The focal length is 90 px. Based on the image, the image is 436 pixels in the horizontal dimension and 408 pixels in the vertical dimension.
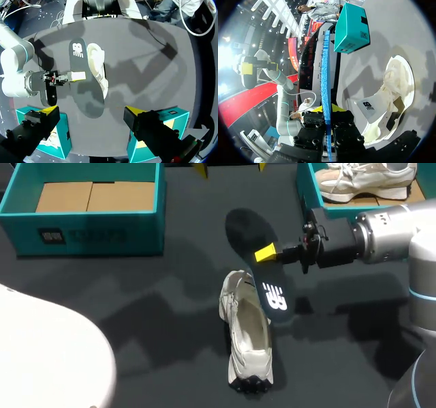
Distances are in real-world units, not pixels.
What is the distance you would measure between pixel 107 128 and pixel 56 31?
72.7cm

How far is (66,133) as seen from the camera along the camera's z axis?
1.440 ft

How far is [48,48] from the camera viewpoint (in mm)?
477

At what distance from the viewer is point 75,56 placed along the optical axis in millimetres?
258

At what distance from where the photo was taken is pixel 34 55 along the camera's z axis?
47.4cm

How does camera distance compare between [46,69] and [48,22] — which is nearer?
[46,69]

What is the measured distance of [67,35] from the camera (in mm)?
479

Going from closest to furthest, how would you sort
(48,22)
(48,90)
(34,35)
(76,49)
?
(48,90)
(76,49)
(34,35)
(48,22)

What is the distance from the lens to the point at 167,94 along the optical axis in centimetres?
49.9

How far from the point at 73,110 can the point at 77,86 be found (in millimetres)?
305

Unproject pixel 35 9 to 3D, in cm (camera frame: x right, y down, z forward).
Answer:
(-189.7, -196.3, 117.8)

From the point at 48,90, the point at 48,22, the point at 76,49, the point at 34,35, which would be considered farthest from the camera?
the point at 48,22

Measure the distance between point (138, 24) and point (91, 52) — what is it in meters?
0.380

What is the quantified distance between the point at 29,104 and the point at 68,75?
59.0 cm

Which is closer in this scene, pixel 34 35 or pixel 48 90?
pixel 48 90

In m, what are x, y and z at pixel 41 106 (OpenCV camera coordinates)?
(-0.461, 0.186, 0.479)

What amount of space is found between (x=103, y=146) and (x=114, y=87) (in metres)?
0.418

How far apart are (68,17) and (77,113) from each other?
0.918 meters

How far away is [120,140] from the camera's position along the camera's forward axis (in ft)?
1.621

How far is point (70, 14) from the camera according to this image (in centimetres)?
68.8

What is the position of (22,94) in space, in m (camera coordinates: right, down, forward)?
(-0.291, 0.055, 0.201)

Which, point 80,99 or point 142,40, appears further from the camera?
point 142,40

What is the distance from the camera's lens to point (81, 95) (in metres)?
0.249
